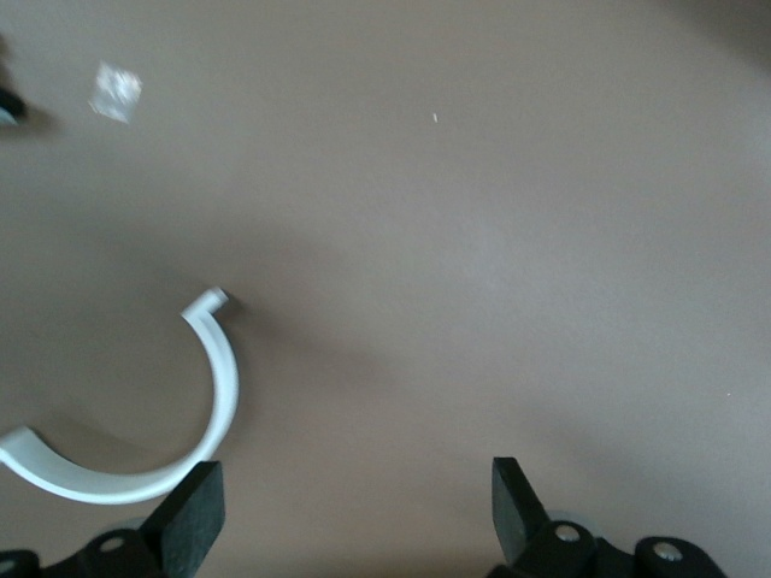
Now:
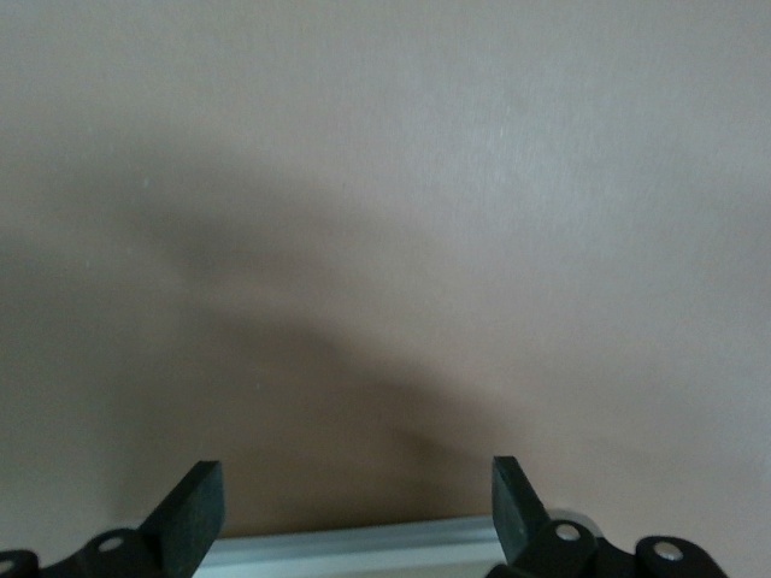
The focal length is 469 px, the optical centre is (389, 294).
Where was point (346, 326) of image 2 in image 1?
out of view
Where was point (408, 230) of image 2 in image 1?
out of view
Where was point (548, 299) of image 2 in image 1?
out of view
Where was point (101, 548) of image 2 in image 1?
on the gripper
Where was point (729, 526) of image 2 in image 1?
out of view
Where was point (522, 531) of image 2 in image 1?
on the gripper
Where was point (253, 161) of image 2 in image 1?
[410, 546]
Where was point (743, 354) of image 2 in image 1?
out of view
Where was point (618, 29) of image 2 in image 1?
[621, 473]
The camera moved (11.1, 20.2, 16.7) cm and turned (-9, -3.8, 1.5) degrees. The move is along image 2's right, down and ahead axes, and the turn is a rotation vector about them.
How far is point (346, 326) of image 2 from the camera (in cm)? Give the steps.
Match in image 1: out of view, so can't triangulate
Estimated depth ≈ 24.6 cm
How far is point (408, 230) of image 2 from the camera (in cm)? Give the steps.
Match in image 1: out of view, so can't triangulate
Estimated depth ≈ 23.3 cm
